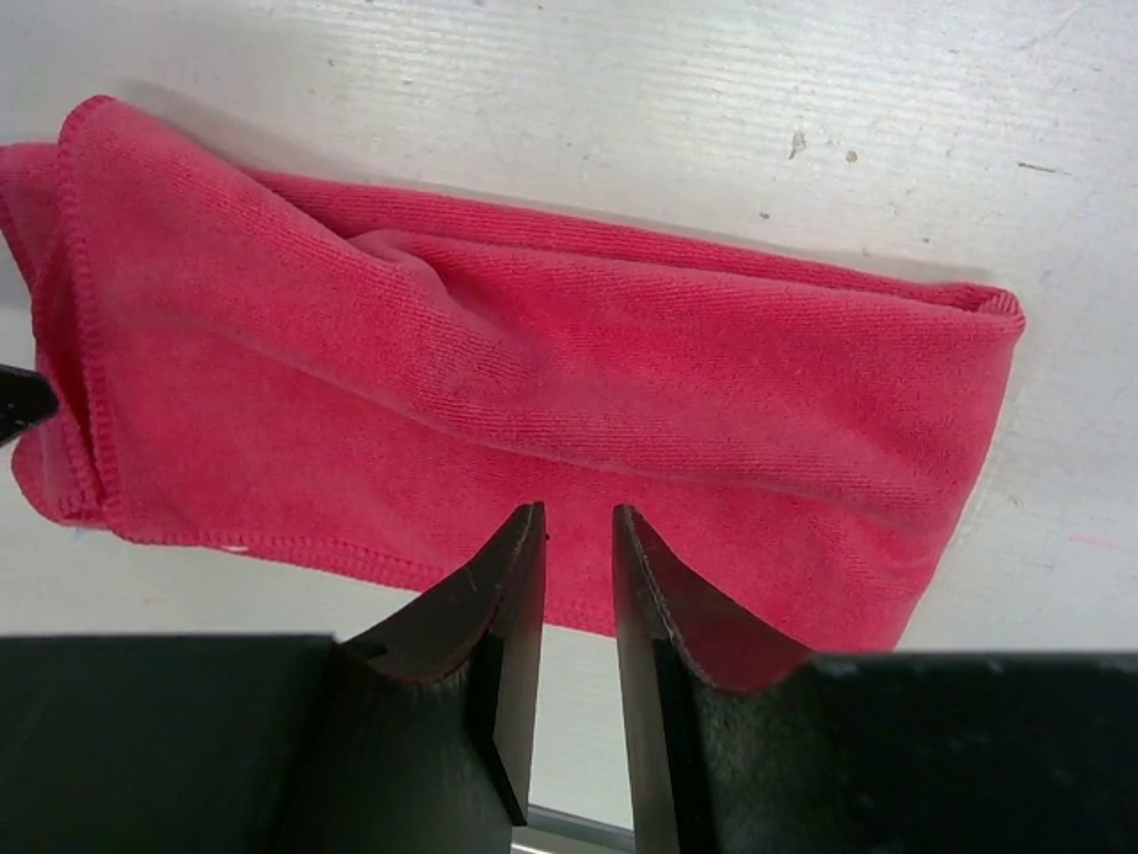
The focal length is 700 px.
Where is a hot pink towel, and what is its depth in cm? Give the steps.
Pixel: (306, 372)
Edge pixels: (32, 300), (964, 500)
Size in pixels = √((964 - 32)² + (500 - 300)²) = 953 px
Actual size ≈ 28.9 cm
Depth = focal length · actual size / size in pixels = 700 · 28.9 / 953 = 21.2 cm
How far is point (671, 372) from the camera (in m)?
0.20
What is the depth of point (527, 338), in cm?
20.3
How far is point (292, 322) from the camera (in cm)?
19.4
